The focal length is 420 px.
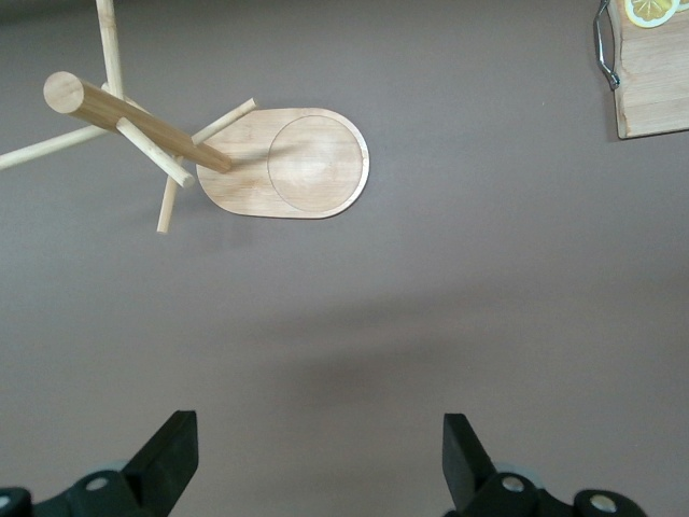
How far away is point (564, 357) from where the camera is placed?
53.8 cm

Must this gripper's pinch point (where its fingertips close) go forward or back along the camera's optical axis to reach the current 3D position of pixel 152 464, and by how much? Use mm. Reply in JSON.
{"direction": "back", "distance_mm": 48}

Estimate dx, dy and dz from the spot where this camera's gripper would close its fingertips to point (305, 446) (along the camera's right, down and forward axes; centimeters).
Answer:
(-4.7, 18.5, 39.7)

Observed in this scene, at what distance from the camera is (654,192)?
516mm

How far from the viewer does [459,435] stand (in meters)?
0.131

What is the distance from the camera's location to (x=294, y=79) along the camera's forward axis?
1.709 ft

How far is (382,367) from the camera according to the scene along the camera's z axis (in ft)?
1.799

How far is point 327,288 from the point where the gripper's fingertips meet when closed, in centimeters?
37.9

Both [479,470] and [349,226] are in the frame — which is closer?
[479,470]

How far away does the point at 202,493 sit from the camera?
1.879ft

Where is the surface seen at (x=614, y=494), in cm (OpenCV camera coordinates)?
(6.3, 5.5, 9.7)

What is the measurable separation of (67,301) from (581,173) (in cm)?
69.0

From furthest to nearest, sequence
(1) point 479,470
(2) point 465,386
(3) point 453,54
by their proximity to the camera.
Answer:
(2) point 465,386 → (3) point 453,54 → (1) point 479,470

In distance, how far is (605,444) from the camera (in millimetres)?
546

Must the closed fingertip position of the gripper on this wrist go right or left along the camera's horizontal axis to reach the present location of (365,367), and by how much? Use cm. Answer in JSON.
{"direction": "right", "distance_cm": 3.3}

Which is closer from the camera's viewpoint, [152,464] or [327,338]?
[152,464]

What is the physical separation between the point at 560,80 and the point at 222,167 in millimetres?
427

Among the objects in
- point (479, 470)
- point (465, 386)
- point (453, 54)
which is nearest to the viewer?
point (479, 470)

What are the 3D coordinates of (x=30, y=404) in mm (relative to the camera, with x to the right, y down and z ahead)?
(-437, 195, 570)

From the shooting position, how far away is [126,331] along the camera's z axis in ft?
1.826

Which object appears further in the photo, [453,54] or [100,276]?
[100,276]

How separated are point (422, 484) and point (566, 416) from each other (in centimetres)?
21.1

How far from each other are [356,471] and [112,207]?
47.8 centimetres

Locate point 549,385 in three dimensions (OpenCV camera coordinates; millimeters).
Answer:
(264, 159, 542)

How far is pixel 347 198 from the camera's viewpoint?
1.722 feet

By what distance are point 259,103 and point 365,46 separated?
14.9cm

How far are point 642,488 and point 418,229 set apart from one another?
455 millimetres
